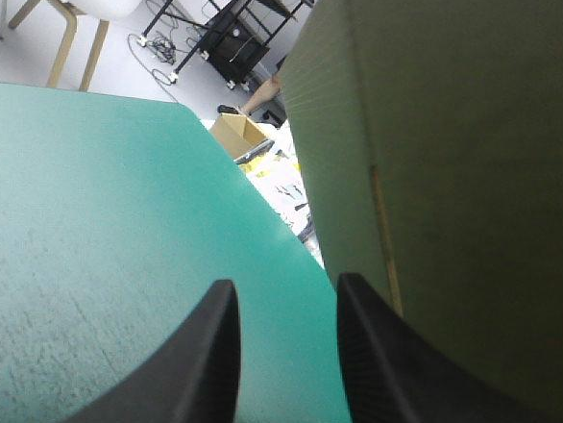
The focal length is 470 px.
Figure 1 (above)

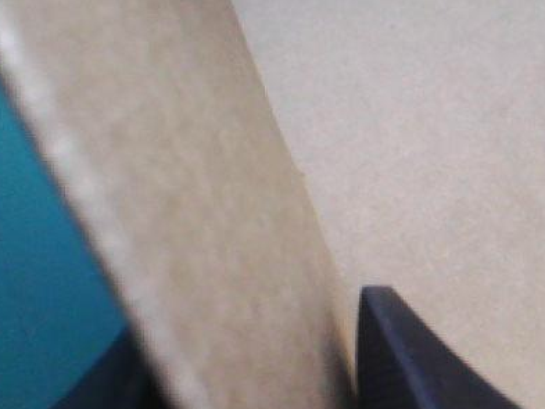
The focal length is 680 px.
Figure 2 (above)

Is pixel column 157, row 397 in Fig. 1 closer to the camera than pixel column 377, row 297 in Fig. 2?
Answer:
yep
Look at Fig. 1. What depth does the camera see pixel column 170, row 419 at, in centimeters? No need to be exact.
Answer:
6 cm
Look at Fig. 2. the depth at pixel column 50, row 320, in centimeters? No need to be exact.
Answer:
32 cm
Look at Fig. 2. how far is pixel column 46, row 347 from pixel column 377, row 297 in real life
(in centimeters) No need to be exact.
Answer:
24 cm
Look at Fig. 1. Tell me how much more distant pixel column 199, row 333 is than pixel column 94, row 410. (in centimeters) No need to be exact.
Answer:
2 cm
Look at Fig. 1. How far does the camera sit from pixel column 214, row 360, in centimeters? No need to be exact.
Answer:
9 cm
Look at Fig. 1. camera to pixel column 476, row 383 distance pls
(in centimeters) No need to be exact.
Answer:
7 cm
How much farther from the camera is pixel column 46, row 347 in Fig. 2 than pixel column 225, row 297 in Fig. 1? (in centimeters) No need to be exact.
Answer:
21 cm
